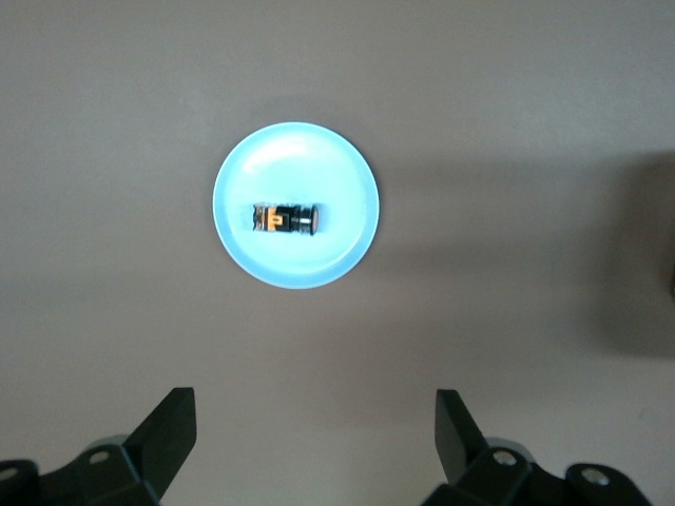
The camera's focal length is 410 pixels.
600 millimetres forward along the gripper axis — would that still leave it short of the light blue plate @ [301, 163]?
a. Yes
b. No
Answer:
b.
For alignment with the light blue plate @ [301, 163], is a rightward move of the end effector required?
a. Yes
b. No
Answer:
b.
